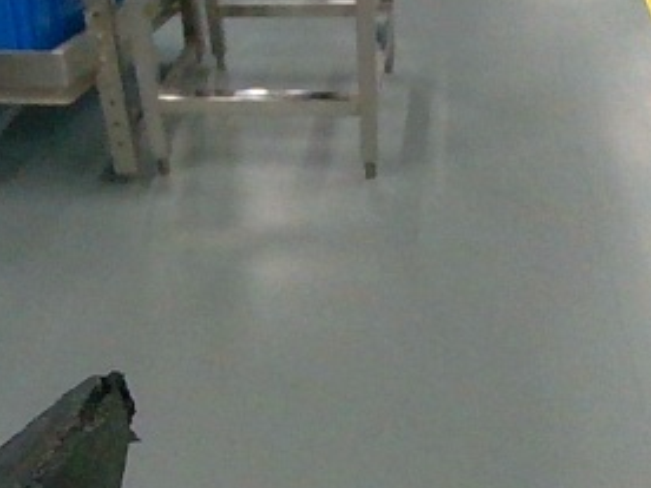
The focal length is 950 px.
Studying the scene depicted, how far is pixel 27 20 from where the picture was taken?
1.816 meters

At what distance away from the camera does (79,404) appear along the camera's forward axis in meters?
0.094

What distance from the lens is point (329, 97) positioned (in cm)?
202.1

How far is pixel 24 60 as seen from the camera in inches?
72.53

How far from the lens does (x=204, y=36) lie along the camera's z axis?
258.8 centimetres

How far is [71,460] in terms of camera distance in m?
0.088
